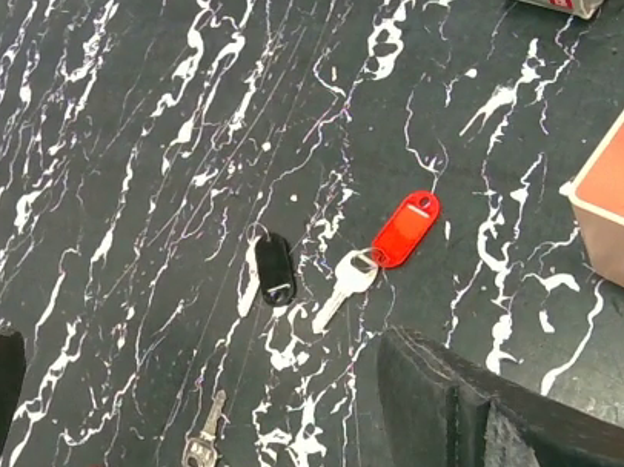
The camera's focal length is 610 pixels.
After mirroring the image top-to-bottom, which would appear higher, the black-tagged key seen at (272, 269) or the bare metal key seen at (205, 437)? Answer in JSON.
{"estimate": "the bare metal key"}
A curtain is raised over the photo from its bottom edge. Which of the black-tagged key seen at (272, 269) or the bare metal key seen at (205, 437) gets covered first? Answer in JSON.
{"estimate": "the bare metal key"}
